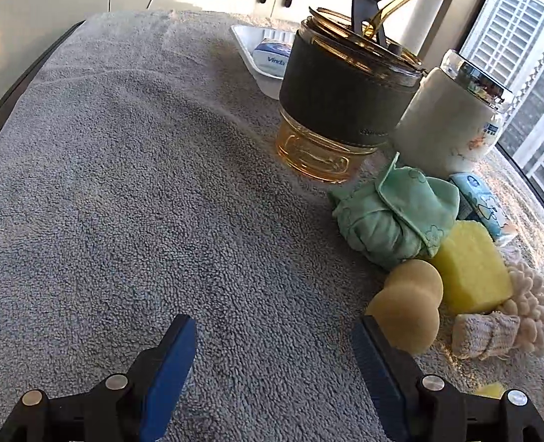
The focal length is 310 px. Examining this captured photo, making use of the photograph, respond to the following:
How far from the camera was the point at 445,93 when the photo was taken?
8.62 inches

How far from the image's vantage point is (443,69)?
221 mm

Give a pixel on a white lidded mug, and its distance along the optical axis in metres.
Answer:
(449,119), 0.223 metres

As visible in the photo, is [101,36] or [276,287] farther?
[101,36]

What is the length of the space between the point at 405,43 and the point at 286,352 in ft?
3.097

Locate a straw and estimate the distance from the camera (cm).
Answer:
(398, 6), 15.5 cm

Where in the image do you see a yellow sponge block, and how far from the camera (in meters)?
[471,268], 0.170 meters

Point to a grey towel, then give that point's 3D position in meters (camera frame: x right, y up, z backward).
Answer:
[126,223], at (-0.083, -0.001, -0.161)

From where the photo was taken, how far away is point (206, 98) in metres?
0.265

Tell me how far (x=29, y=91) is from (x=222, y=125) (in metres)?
0.227

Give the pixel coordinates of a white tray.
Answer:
[247, 44]

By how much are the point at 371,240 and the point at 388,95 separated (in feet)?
0.282

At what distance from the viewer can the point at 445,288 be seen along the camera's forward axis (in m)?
0.173

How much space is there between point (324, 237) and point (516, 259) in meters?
0.175

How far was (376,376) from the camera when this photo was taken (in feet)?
0.277

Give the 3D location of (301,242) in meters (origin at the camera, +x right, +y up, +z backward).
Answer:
(0.018, -0.013, -0.182)

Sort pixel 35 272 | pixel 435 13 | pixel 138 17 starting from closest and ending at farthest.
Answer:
pixel 35 272 → pixel 138 17 → pixel 435 13

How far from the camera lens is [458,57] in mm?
202

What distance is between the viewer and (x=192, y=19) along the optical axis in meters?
0.455

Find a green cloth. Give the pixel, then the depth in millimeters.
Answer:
(394,219), 159 millimeters

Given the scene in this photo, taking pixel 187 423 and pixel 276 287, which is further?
pixel 276 287

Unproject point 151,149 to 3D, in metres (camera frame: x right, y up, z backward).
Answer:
(-0.086, 0.052, -0.206)

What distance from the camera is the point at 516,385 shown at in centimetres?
14.6
